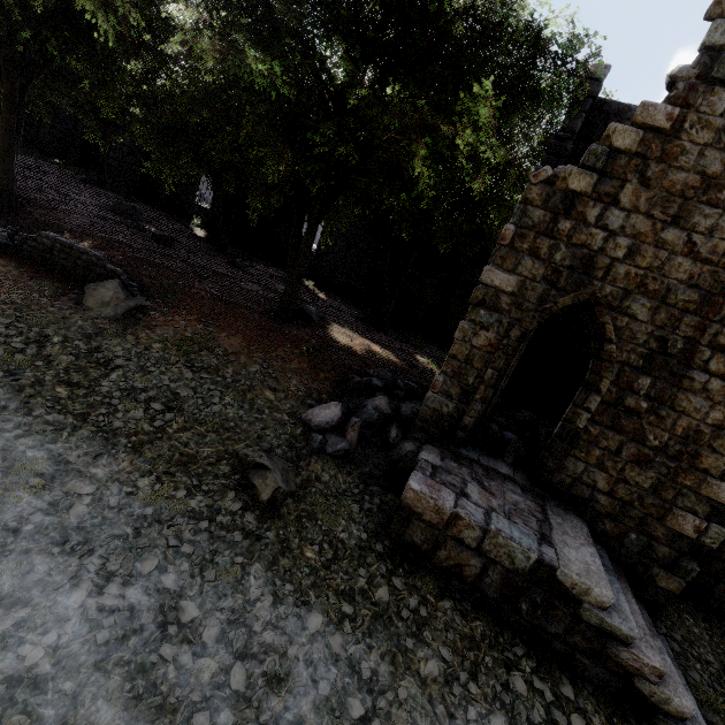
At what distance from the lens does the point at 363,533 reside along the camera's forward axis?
21.8ft

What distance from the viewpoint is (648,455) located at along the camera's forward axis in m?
7.14

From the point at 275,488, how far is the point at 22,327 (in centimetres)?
664

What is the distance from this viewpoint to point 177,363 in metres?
8.60

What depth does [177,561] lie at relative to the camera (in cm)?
519

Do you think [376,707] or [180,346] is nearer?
[376,707]

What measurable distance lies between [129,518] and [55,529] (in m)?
0.85

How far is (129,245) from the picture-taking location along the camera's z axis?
42.5ft

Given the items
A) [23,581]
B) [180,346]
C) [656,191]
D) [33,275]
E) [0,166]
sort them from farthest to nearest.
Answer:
[0,166] > [33,275] > [180,346] > [656,191] > [23,581]

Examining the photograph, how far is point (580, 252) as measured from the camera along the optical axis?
698 cm

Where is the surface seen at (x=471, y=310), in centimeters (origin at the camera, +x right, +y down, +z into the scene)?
(230, -110, 781)

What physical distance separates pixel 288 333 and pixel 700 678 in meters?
11.7

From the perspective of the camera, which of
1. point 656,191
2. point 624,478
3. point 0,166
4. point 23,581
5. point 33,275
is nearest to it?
point 23,581

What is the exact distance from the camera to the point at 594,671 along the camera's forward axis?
5838mm

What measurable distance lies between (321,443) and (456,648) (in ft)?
13.6

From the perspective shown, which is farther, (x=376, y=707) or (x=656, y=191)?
(x=656, y=191)

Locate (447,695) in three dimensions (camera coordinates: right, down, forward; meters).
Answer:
(1.14, 4.50, 4.96)

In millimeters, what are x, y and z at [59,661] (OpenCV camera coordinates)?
(-3283, 3234, 3950)

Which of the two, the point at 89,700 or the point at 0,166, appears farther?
the point at 0,166

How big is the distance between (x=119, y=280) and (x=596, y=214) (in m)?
11.2

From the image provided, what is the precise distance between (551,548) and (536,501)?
1.45m

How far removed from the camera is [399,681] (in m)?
4.94

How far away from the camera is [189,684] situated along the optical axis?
164 inches
